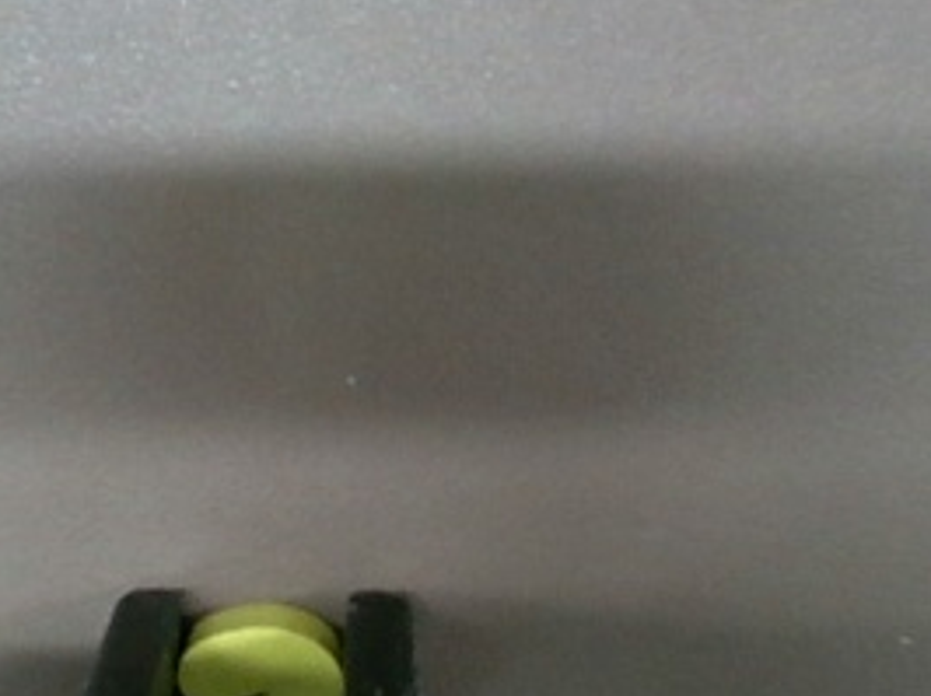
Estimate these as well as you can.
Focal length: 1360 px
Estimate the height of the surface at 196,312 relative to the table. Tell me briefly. Its height is 0 millimeters.
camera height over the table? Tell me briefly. The camera is at 152 millimeters.
